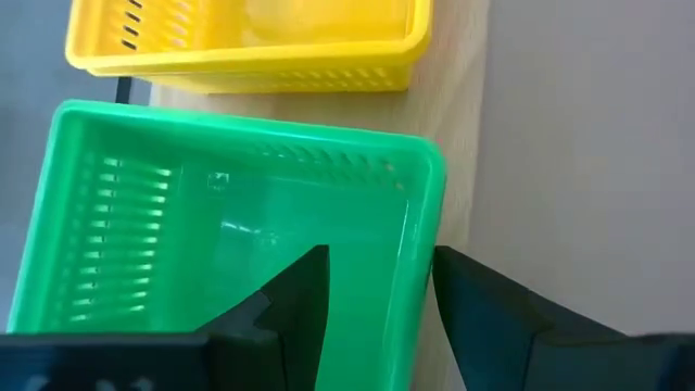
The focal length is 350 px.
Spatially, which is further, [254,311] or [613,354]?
[254,311]

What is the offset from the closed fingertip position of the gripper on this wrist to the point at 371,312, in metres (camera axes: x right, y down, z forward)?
(0.000, 0.035, 0.057)

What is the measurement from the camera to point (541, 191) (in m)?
0.19

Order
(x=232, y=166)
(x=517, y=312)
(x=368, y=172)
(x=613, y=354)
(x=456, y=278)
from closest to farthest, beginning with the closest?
1. (x=613, y=354)
2. (x=517, y=312)
3. (x=456, y=278)
4. (x=368, y=172)
5. (x=232, y=166)

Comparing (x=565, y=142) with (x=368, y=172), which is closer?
(x=368, y=172)

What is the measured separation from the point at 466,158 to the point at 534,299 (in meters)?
0.10

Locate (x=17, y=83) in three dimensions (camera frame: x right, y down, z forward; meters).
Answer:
(-1.351, -0.471, 1.415)

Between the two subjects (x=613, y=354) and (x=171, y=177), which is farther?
(x=171, y=177)

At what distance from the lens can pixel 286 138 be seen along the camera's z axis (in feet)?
0.38

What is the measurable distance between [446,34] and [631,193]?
12.4 centimetres

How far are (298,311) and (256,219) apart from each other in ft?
0.41

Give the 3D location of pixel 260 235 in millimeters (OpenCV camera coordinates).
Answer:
(-47, 19, 185)

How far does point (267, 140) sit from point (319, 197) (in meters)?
0.06

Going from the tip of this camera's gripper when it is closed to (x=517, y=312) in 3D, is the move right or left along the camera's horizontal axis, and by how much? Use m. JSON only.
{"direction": "right", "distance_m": 0.021}

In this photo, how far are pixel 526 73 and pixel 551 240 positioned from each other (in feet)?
0.31

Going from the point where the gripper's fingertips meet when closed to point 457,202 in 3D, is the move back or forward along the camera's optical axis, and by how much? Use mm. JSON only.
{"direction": "forward", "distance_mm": 56}

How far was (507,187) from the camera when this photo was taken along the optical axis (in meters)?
0.20

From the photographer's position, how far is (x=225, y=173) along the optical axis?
0.621ft

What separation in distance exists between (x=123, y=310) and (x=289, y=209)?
0.10 m

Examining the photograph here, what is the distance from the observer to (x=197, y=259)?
0.626ft

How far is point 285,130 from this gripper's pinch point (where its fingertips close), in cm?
5.1

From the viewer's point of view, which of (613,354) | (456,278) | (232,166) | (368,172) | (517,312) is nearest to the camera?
(613,354)

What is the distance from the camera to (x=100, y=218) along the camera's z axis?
0.513 ft

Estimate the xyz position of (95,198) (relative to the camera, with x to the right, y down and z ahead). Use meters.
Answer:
(-0.112, 0.000, 0.153)

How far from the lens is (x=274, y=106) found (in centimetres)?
19.1

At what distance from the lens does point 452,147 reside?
0.17m

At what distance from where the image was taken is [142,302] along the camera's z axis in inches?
7.20
